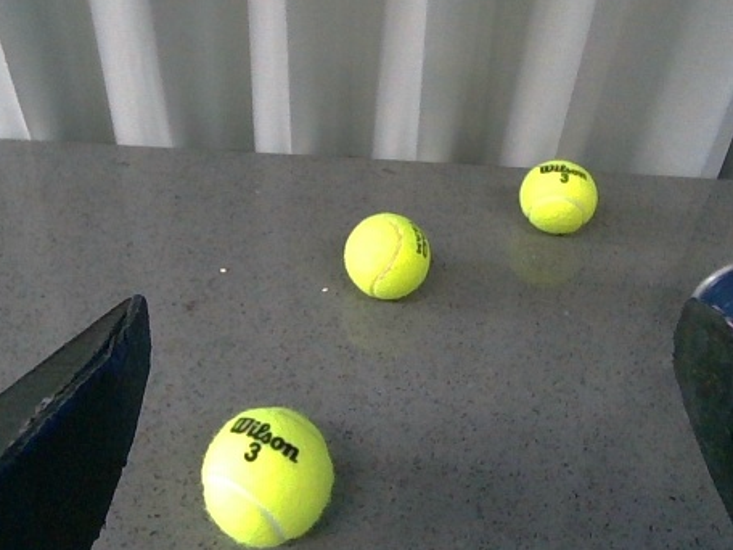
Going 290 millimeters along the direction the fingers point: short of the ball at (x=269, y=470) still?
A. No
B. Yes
A.
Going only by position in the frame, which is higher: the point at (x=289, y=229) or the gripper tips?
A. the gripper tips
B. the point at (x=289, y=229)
B.
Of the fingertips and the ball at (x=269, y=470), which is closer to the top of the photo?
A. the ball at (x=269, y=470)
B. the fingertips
B.
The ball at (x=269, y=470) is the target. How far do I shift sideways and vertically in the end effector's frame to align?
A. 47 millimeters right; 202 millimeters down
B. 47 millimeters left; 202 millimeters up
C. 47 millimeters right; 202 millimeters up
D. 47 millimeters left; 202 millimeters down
D.
